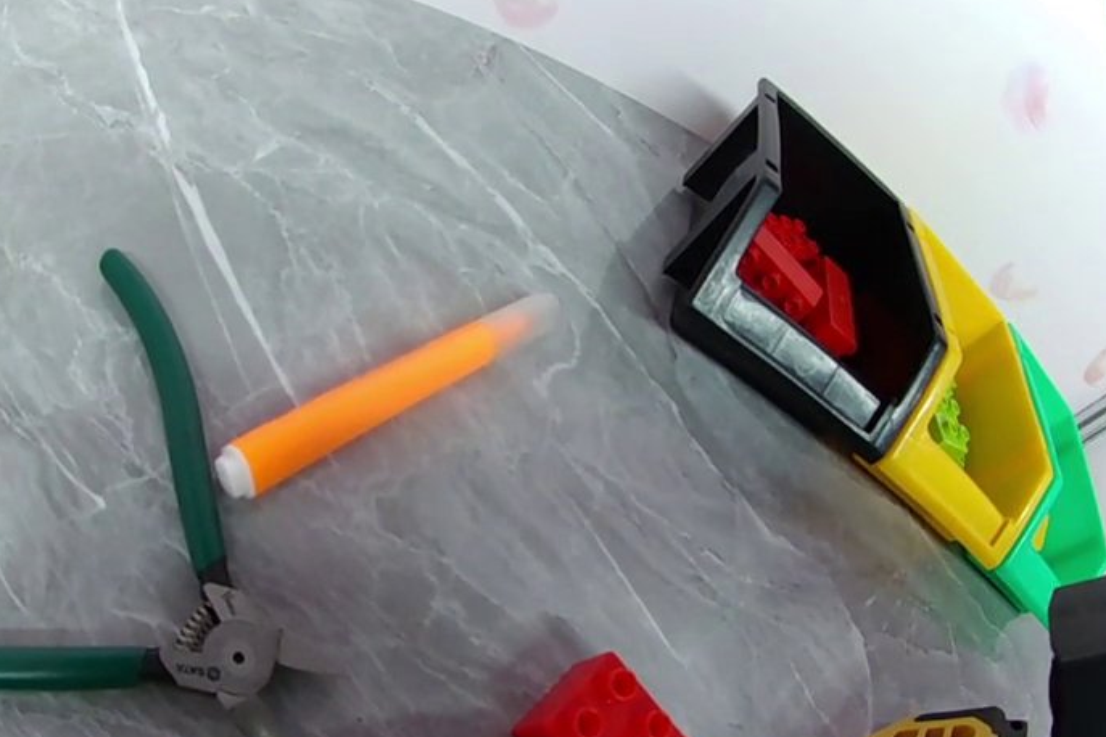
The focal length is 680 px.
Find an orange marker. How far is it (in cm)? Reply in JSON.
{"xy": [287, 443], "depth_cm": 16.8}
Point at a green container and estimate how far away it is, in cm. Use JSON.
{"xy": [1061, 549], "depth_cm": 36.5}
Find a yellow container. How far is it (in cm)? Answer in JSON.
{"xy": [981, 504], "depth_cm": 29.8}
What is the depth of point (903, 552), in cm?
31.4
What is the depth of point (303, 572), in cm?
16.9
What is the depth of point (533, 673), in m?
0.19
